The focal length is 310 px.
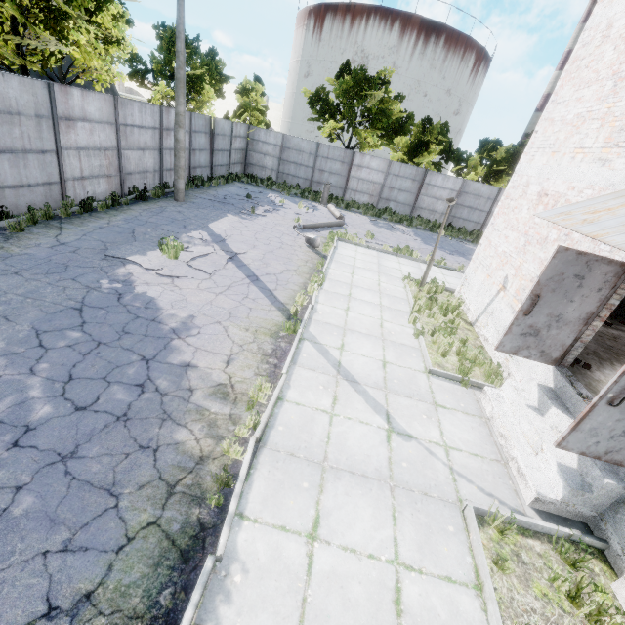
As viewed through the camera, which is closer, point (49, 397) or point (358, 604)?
point (358, 604)

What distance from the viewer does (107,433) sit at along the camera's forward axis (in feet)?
13.9

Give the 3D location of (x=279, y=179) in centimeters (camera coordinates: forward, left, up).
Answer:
(2638, 276, 1125)

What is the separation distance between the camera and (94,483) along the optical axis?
368 centimetres

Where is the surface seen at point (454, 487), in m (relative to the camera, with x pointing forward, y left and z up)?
(4.68, -2.13, -2.63)

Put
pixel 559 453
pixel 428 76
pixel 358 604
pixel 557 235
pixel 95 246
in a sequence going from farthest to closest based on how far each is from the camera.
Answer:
pixel 428 76 → pixel 95 246 → pixel 557 235 → pixel 559 453 → pixel 358 604

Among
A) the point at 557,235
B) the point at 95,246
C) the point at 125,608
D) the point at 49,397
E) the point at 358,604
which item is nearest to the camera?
the point at 125,608

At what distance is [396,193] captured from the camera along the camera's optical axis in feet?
83.4

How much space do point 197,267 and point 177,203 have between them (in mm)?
7242

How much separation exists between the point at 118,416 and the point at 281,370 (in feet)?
9.00

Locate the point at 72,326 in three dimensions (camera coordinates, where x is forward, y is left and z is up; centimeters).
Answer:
(591, 453, -27)

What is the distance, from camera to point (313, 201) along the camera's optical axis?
22.8 m

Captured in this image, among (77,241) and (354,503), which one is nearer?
(354,503)

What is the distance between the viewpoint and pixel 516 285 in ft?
26.7

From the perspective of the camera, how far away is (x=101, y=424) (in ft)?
14.2

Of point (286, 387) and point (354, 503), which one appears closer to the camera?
point (354, 503)

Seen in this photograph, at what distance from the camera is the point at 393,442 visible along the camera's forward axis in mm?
5168

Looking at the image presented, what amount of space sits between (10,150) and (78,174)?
95.6 inches

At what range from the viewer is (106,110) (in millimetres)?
11617

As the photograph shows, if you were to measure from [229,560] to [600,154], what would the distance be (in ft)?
31.3

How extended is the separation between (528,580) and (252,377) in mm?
4702

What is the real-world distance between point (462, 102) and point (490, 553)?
101 m

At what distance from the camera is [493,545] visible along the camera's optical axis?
13.3 ft
